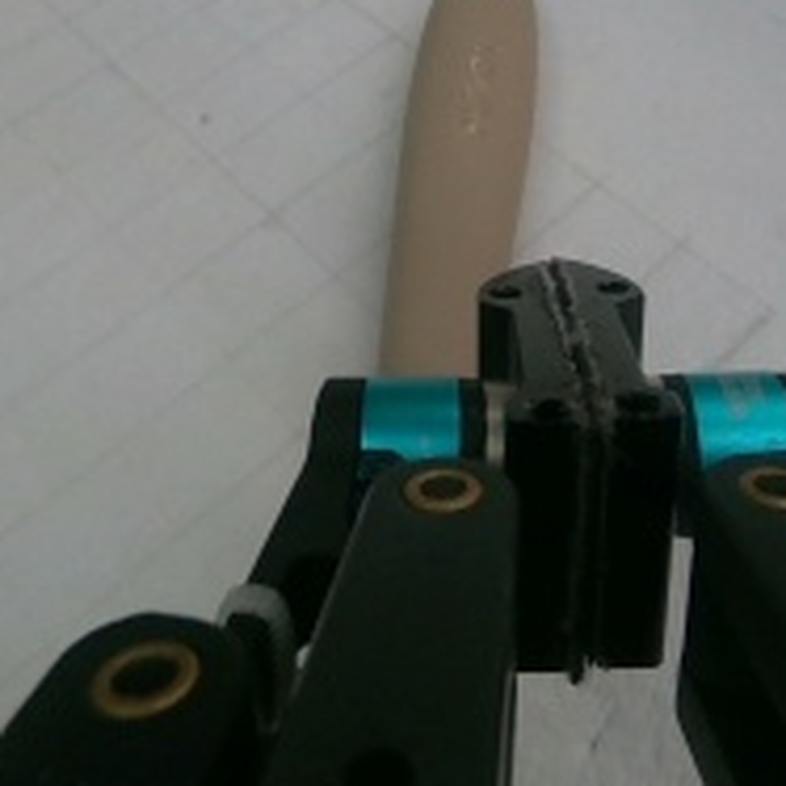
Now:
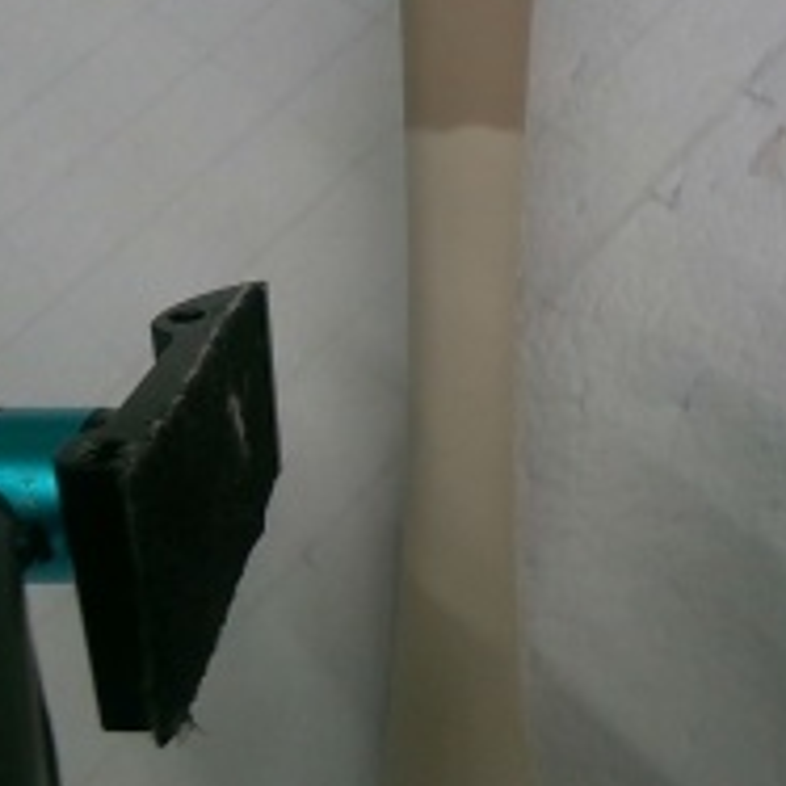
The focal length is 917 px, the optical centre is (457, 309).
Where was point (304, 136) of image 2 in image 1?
[251, 397]
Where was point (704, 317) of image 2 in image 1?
hidden
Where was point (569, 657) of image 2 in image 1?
out of view
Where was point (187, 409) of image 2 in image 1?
on the gripper
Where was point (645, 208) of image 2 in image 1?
hidden
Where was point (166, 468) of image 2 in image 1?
on the gripper
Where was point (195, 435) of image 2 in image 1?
on the gripper
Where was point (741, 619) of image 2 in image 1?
out of view
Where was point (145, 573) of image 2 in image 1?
on the gripper
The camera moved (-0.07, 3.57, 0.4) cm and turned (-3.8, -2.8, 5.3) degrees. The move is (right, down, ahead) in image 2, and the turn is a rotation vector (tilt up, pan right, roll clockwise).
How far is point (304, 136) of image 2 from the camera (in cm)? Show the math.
In image 1: (251, 397)
Lens distortion: small
With the camera's turn undone = (251, 397) rotated by (3.8, 2.8, -5.3) degrees = (304, 352)
Disparity in y = 352 - 136 = 216 px
Pixels from centre = 352 - 309 = 43 px
Depth = (focal length * move down - pixels from centre * move ahead) / disparity = (917 * 3.57 - 43 * 0.4) / 216 = (3273.69 - 17.2) / 216 = 3256.49 / 216 = 15.1 cm
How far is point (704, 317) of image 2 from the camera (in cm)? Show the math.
In image 1: hidden, so can't triangulate
Depth ≈ 12.6 cm
